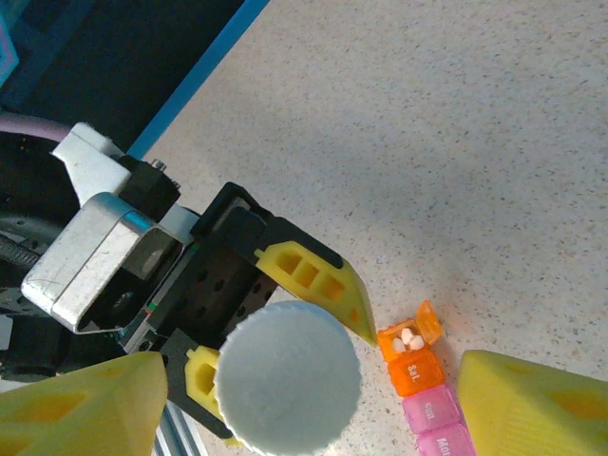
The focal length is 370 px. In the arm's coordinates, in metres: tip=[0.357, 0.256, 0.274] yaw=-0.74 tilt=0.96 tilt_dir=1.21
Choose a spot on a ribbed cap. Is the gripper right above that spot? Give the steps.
Ribbed cap: pixel (288, 375)
Spot straight below the gripper: (328, 371)
Gap right in the picture ~ -0.010 m
Gap up in the picture ~ -0.001 m
Picture right, in the arm's axes = (cos(yaw), sin(yaw)) = (cos(-0.74), sin(-0.74)) = (0.738, -0.674)
Picture up, in the arm's axes = (-sin(yaw), cos(yaw)) = (0.674, 0.738)
Move = gap right * picture right + gap up * picture up = -0.010 * (0.738, -0.674) + (-0.001) * (0.674, 0.738) = (-0.008, 0.006) m
Goal = tip + move = (0.357, 0.256) + (-0.008, 0.006) = (0.349, 0.262) m
Distance to move = sqrt((-0.008)**2 + 0.006**2) = 0.010 m
Lined up (within 0.02 m)? 0.010 < 0.02, so yes
